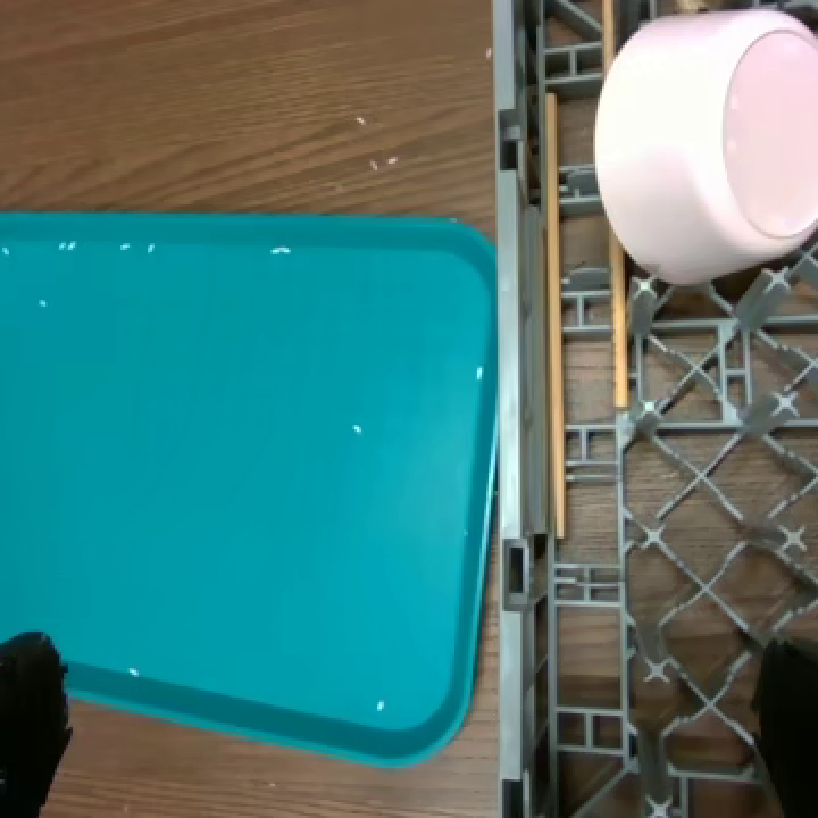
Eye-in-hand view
Report the distance the large teal tray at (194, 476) lies ahead of the fingertips along the gripper's heading.
Still 13 inches.

How far should you strafe to line up with the large teal tray?
Estimate: 5 inches to the left.

For alignment with the white cup at (719, 121), how should the TCP move across and up or down in its own frame?
Shift 5 inches to the right and 2 inches up.

